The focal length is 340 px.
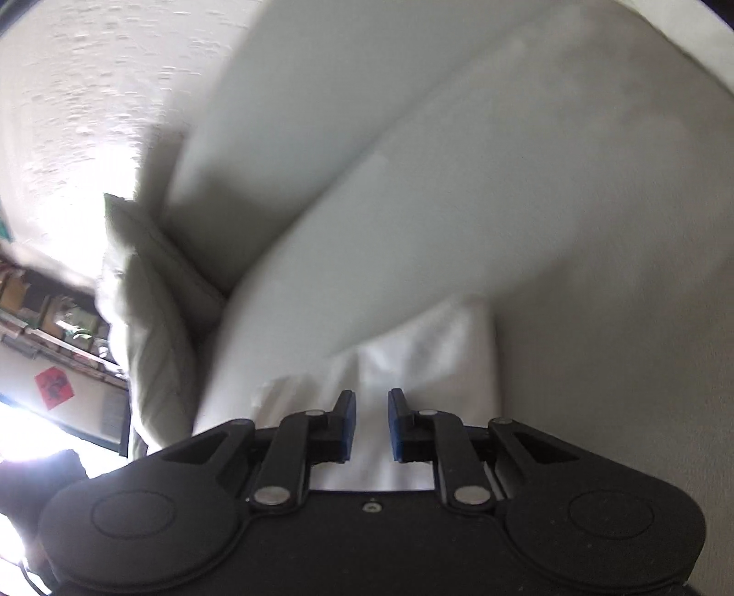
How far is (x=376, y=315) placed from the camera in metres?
0.249

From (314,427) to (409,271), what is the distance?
16.1 centimetres

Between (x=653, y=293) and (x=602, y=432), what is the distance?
0.058 m

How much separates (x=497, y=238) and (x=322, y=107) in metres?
0.298

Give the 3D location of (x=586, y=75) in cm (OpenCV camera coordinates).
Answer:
(14.4, -16.6, 15.5)

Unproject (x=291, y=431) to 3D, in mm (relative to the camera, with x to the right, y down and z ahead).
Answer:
(-22, 29, 83)

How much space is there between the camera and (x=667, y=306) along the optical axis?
0.314 ft

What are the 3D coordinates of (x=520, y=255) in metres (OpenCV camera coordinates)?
(0.076, -0.033, 0.165)

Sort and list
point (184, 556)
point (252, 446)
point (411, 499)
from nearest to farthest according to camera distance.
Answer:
point (184, 556), point (411, 499), point (252, 446)

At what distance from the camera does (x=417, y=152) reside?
0.291m

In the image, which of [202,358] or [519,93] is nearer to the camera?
[519,93]

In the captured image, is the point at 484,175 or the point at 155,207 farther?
the point at 155,207

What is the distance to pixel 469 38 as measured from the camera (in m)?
0.239

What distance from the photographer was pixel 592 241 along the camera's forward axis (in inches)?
5.23

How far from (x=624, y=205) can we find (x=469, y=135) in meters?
0.152

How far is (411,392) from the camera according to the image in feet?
0.551

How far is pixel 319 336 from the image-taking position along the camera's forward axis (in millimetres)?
307

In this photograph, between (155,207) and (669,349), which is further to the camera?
(155,207)

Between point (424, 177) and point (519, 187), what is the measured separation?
105 millimetres

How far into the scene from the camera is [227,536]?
0.043 meters

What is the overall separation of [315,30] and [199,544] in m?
0.432

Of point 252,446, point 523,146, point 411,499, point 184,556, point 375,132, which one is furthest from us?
point 375,132

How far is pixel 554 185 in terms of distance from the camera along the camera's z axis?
160 mm
